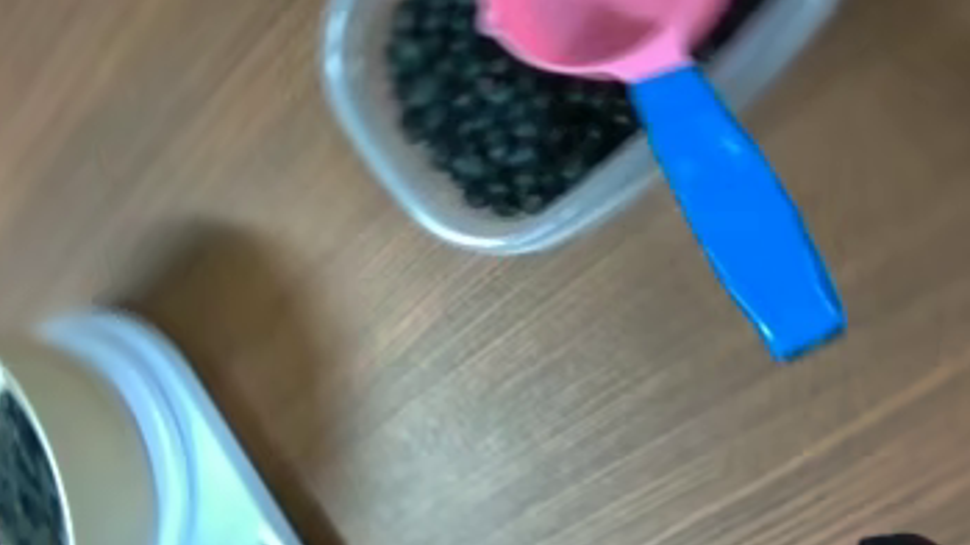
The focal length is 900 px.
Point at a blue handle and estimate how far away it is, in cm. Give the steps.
Position in the image: (746, 226)
Opposite edges: (664, 76), (813, 343)
Apparent size = √((813 - 664)² + (343 - 76)²) = 306 px
Physical size ≈ 8.0 cm
Distance from the camera = focal length × physical size / apparent size = 900 × 8.0 / 306 = 23.5 cm
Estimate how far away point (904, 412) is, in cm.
29.4
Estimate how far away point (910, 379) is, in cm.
29.2
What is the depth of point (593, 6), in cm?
27.3
